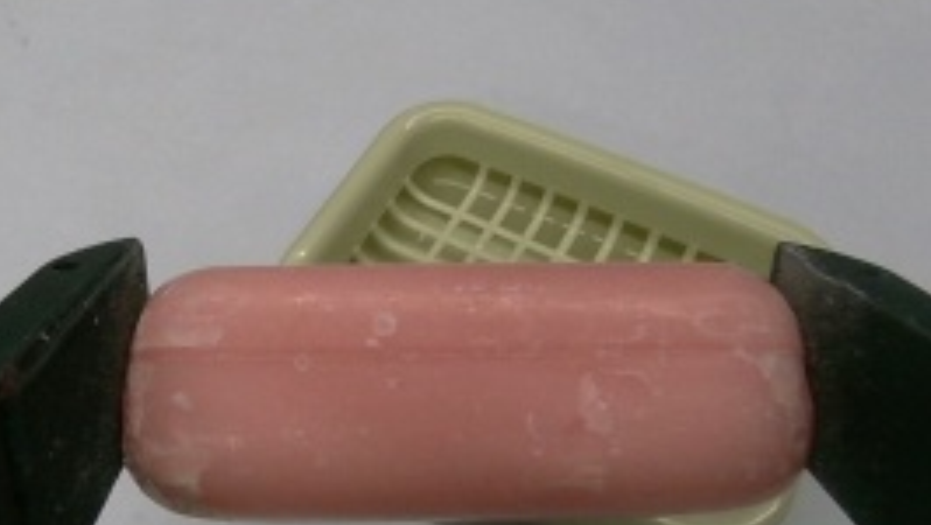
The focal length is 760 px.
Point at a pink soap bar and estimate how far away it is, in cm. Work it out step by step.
Location: (463, 393)
Opposite edges: (127, 395), (806, 390)
Apparent span = √((806 − 127)² + (395 − 390)²) = 679 px
Physical span ≈ 7.5 cm
Depth = focal length × physical span / apparent span = 760 × 7.5 / 679 = 8.4 cm
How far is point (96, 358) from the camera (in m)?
0.080
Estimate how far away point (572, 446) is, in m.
0.080
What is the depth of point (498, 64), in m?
0.263
